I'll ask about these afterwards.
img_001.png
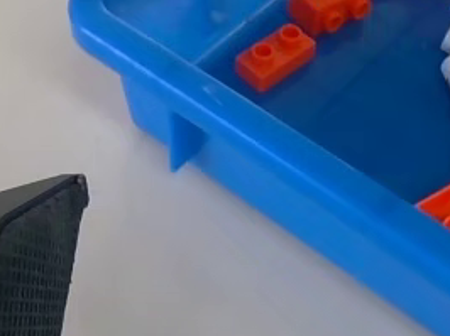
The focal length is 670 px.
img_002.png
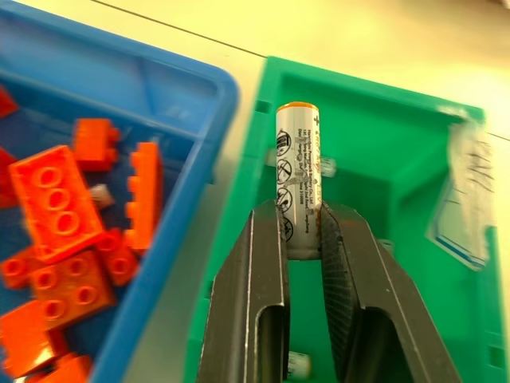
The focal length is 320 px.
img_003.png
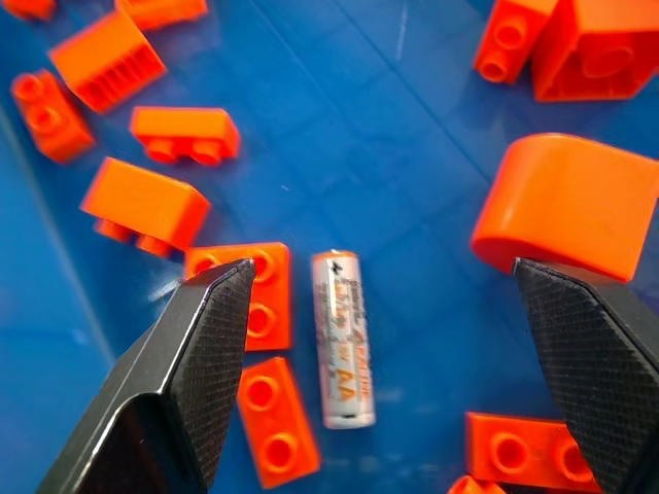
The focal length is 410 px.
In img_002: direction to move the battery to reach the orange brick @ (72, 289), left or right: left
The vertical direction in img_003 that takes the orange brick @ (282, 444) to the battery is up.
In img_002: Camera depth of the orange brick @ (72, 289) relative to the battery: farther.
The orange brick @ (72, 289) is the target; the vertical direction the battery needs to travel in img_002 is down.
